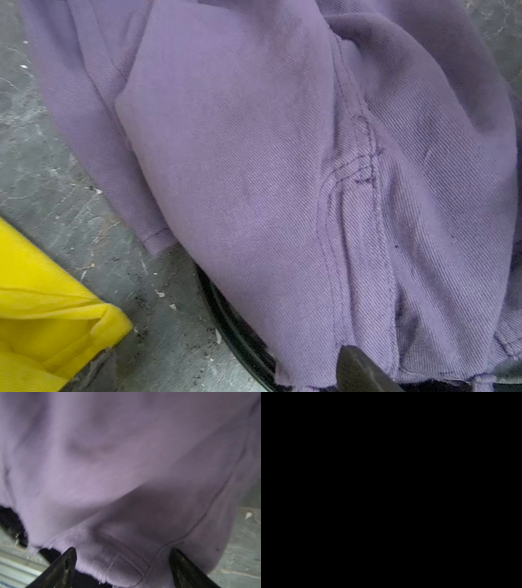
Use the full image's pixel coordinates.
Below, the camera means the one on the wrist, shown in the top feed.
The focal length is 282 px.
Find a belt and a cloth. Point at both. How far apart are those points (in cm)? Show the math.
Belt: pixel (235, 341), depth ≈ 18.7 cm
Cloth: pixel (261, 143), depth ≈ 16.0 cm
Offset in the image plane ≈ 11.7 cm
Depth offset = 18.7 - 16.0 = 2.7 cm
Straight-line distance = √(offset in the image plane² + depth offset²) = √(11.7² + 2.7²) = 12.0 cm
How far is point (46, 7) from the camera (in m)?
0.261
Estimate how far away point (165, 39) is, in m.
0.188
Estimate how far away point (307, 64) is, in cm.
16.3
